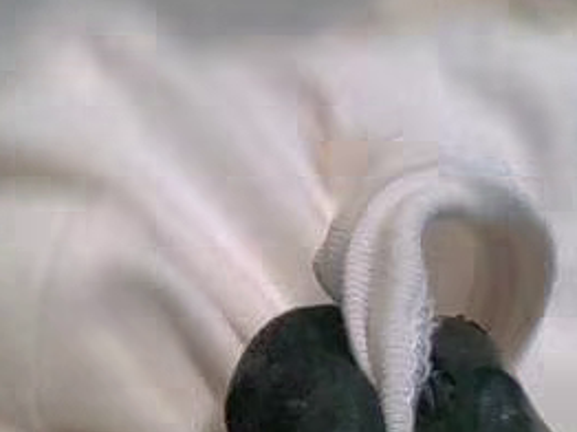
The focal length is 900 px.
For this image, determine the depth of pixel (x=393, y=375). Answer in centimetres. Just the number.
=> 7.4
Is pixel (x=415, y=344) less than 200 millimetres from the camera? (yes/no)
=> Yes.
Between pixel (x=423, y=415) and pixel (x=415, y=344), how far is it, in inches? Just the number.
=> 0.3
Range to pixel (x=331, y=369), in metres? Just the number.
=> 0.073
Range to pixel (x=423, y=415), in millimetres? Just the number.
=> 72
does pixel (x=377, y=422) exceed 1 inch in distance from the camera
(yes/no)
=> Yes.
